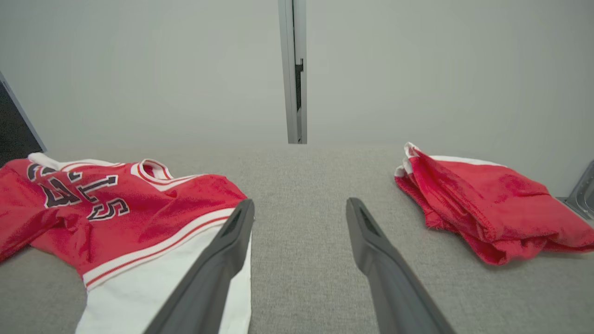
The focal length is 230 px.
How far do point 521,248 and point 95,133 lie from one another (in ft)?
3.25

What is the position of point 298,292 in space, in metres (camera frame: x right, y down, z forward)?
(0.003, 0.107, 0.191)

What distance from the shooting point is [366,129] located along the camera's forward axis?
0.62 meters

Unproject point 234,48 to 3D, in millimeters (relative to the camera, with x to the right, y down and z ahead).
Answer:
(-150, -288, 555)

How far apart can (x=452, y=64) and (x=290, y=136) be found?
0.44 metres

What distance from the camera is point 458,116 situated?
59.4 cm

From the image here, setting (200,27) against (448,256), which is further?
(200,27)

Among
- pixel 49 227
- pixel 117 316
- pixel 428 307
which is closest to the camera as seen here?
pixel 428 307

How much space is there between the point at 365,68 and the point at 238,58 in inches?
12.39

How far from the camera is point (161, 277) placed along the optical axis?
200 mm

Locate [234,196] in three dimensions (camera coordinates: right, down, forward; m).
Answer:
(-0.072, 0.036, 0.265)

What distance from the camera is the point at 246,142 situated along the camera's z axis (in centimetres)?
66.4

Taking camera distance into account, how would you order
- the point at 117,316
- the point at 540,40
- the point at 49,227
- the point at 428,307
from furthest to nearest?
the point at 540,40
the point at 49,227
the point at 117,316
the point at 428,307

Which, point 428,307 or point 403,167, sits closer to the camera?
point 428,307

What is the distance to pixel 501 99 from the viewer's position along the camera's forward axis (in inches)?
22.24

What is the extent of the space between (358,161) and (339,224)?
0.14m

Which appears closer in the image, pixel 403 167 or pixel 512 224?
pixel 512 224

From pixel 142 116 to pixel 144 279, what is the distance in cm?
61.2

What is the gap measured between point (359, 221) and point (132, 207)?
10.47 inches

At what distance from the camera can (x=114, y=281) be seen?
0.20 meters

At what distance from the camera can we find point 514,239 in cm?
19.4

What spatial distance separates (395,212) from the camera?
264 mm

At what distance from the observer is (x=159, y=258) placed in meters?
0.21
